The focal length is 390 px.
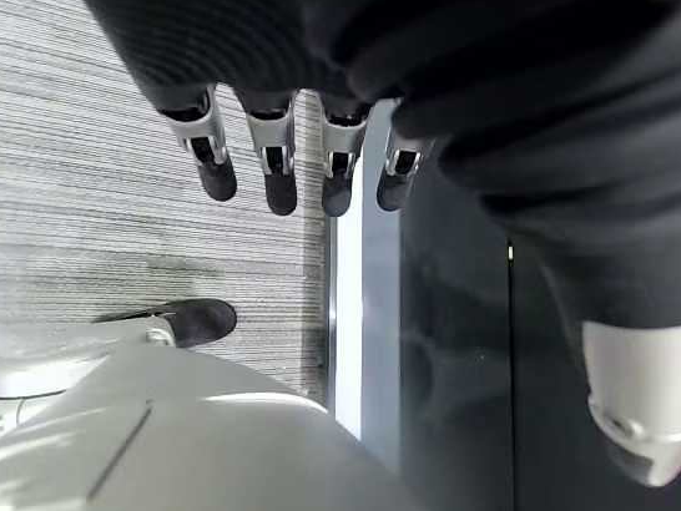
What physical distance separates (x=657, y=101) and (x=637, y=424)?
0.224 feet

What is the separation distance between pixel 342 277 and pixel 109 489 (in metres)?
0.41

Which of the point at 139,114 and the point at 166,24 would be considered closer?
the point at 166,24

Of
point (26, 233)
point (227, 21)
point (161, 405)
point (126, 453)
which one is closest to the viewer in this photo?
point (227, 21)

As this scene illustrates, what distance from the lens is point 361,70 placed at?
6.2 centimetres

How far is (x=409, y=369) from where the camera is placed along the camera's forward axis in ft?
1.68

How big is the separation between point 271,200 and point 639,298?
0.469 ft

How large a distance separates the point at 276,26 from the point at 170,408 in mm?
99

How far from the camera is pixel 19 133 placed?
43.1 cm

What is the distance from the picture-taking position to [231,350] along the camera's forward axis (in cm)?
51.8

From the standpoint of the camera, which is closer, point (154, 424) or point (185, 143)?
point (154, 424)

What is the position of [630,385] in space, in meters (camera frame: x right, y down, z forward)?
(0.058, 0.026, 0.078)

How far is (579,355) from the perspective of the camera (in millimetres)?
85

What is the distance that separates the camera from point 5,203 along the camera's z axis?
1.389ft

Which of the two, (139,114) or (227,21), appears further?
(139,114)

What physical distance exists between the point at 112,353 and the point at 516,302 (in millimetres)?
536

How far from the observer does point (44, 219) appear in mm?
436

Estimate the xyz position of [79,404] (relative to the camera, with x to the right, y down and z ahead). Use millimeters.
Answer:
(-82, 47, 120)

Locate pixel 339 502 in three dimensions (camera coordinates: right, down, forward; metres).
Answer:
(0.000, 0.049, 0.076)

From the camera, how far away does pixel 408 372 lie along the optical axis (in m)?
0.51

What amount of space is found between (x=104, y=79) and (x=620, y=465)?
1.882ft

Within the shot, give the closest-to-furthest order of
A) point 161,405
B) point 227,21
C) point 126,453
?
point 227,21 < point 126,453 < point 161,405

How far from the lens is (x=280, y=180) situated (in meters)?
0.17
